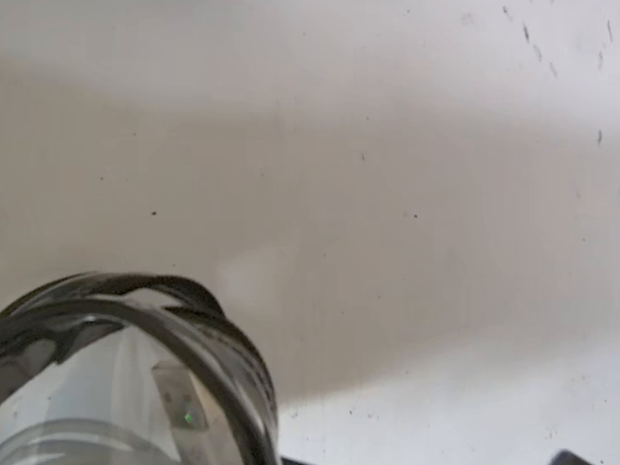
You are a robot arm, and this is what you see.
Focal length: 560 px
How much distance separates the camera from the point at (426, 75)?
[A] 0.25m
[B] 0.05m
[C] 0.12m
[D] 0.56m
A
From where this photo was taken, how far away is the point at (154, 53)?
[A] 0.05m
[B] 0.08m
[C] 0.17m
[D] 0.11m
C
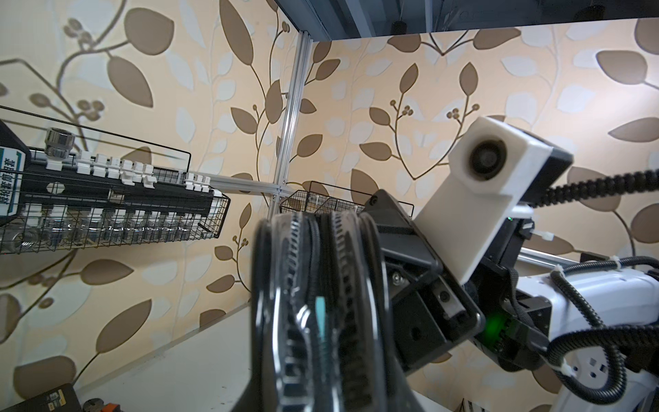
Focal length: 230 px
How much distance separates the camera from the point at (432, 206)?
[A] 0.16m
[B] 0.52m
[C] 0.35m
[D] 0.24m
A
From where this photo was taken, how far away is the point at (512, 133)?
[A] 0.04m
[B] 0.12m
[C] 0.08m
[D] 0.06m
B
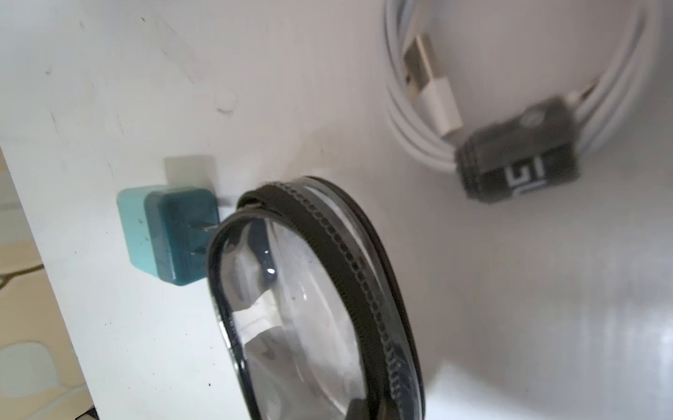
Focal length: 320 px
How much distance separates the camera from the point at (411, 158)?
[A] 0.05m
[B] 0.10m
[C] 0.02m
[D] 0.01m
B
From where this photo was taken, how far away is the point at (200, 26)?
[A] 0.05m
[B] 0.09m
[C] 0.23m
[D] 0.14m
D
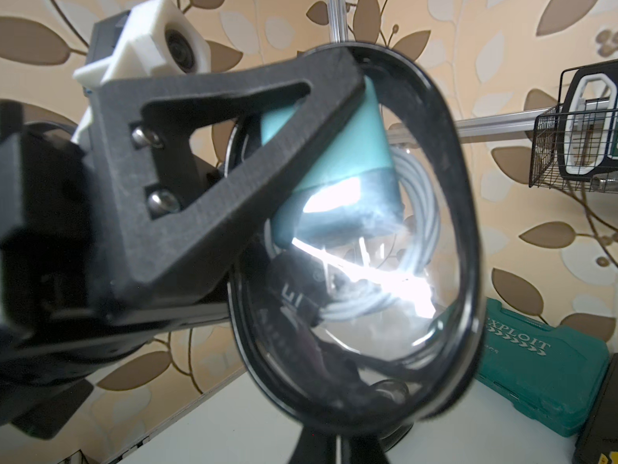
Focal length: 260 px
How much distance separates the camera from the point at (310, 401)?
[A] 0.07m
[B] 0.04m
A
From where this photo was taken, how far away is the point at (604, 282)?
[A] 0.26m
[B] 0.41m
B
